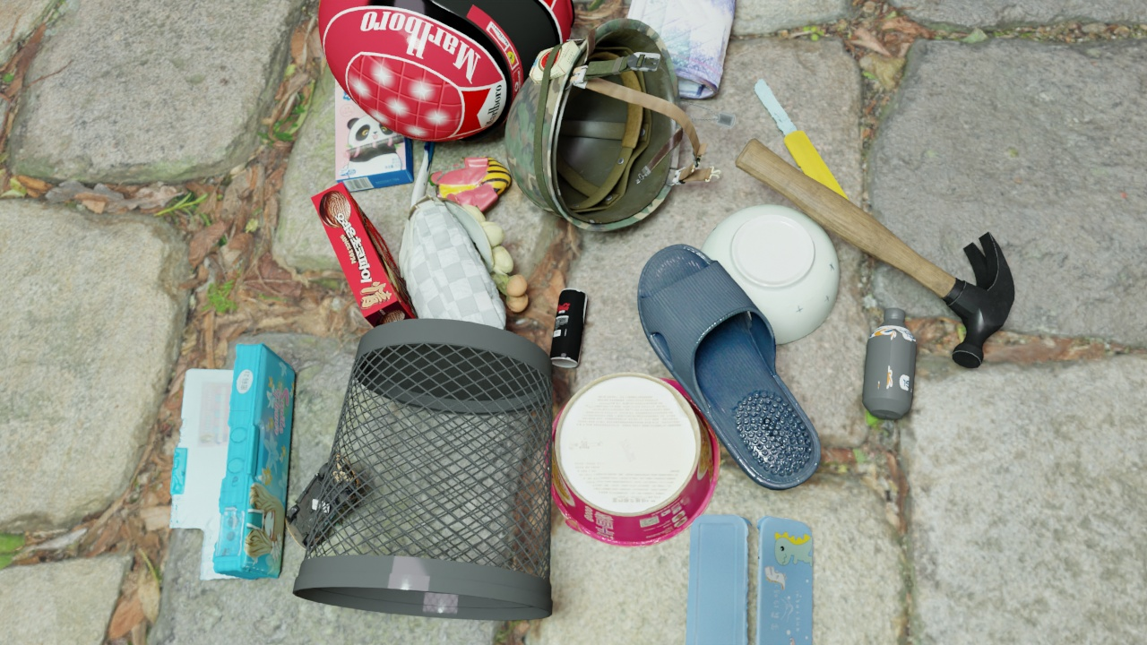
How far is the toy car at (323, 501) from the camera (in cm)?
83.4
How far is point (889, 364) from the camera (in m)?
0.790
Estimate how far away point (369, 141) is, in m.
0.986
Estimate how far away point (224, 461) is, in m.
0.788
